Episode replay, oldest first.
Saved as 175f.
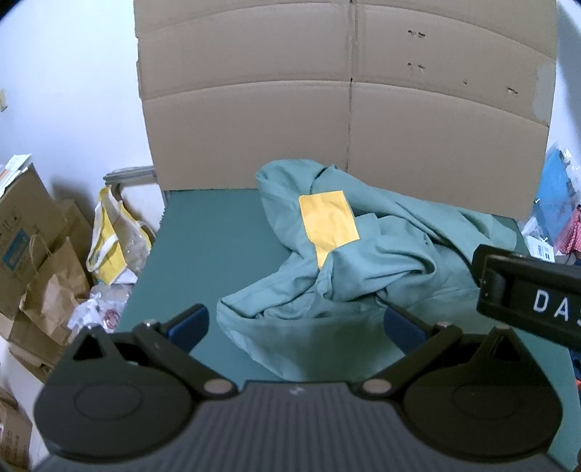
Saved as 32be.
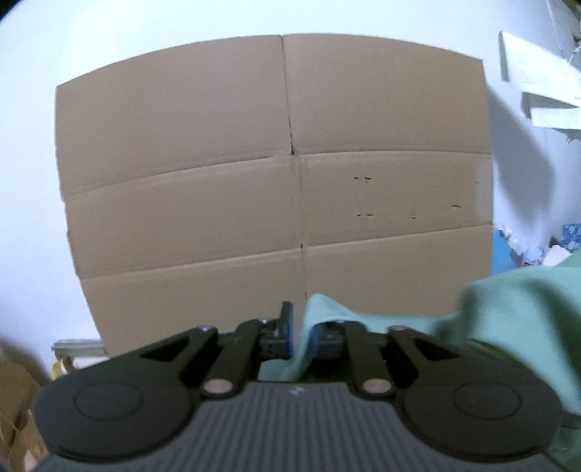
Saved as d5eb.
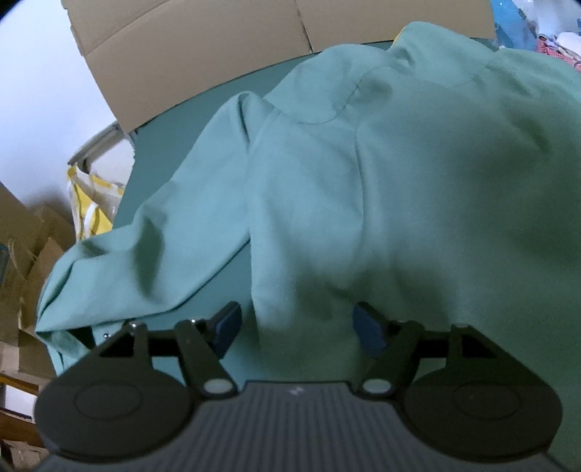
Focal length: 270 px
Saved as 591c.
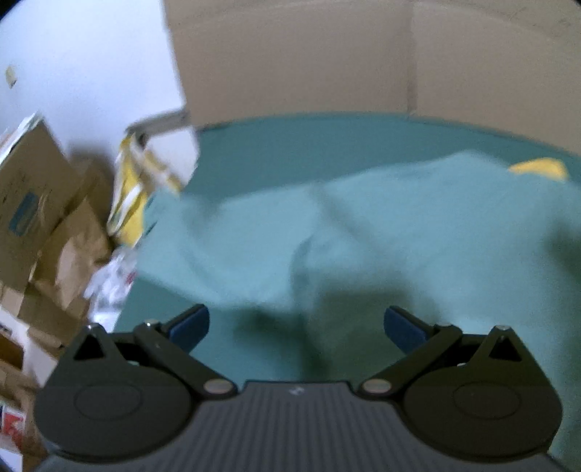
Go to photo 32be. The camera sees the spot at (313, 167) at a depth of 42.3 cm.
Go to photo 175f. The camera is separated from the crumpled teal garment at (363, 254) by 31.2 cm.
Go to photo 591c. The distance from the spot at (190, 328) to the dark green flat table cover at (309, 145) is 34.1 cm.
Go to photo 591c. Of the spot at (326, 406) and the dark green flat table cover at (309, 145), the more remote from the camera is the dark green flat table cover at (309, 145).
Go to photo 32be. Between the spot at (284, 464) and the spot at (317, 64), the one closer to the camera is the spot at (284, 464).
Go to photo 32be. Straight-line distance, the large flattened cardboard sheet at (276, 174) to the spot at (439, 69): 39.4 cm.
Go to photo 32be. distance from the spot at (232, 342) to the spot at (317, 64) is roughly 44.5 cm
